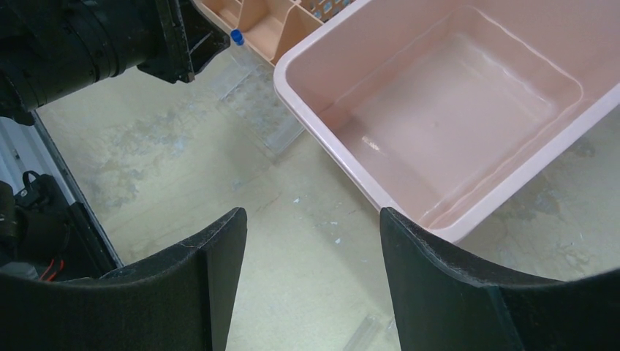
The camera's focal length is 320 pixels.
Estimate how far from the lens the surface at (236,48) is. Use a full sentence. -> Measured from the camera, the surface at (236,48) is 48.1 cm away.
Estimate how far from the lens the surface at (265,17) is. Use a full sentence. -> Measured from the camera, the surface at (265,17) is 45.4 cm away.
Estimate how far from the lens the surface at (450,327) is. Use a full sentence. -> Measured from the camera, the surface at (450,327) is 7.2 cm away.
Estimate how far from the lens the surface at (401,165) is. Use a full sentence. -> Measured from the camera, the surface at (401,165) is 38.5 cm away.
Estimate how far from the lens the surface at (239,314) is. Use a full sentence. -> Measured from the camera, the surface at (239,314) is 36.8 cm away.
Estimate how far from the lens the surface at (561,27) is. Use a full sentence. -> Measured from the camera, the surface at (561,27) is 32.2 cm away.
